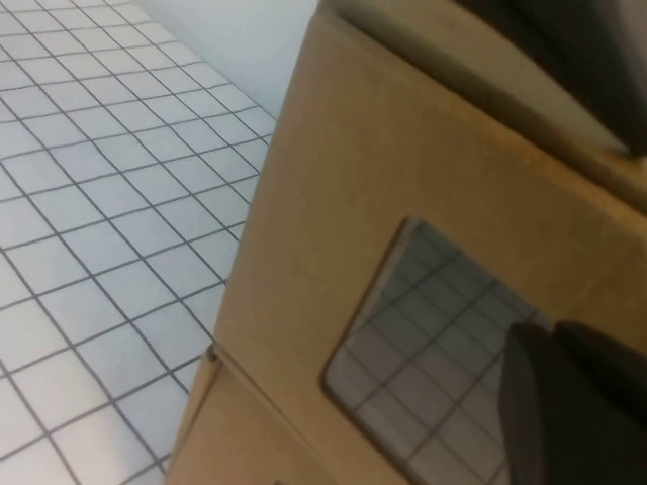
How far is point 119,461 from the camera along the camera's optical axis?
1.127 ft

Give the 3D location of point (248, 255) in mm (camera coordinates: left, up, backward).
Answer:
(20, -2, -179)

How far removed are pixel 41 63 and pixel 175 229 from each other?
27.6 cm

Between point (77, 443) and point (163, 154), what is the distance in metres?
0.30

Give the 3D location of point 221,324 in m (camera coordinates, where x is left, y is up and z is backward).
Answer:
(0.031, -0.025, -0.200)

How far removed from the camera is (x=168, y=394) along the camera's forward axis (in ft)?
1.26

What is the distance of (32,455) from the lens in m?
0.33

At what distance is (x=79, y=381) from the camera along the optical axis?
1.226 feet

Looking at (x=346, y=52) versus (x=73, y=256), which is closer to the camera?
(x=346, y=52)

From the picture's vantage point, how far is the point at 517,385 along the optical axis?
0.339 ft

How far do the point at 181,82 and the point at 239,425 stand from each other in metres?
0.54

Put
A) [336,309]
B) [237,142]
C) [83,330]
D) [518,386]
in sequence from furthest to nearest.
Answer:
[237,142]
[83,330]
[336,309]
[518,386]

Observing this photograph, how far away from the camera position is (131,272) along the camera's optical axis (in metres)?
0.45

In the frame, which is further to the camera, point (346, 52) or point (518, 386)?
point (346, 52)

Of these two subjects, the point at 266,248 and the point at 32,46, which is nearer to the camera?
the point at 266,248

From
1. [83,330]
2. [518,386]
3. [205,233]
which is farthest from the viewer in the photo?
[205,233]

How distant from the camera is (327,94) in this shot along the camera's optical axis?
139 millimetres

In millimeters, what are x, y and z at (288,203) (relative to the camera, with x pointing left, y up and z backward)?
(7, 12, -160)

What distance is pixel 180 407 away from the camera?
1.242 feet

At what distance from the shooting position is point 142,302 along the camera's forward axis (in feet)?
1.42

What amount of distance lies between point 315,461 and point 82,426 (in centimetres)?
21.1

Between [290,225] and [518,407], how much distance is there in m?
0.08

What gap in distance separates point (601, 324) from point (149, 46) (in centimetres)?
70.3
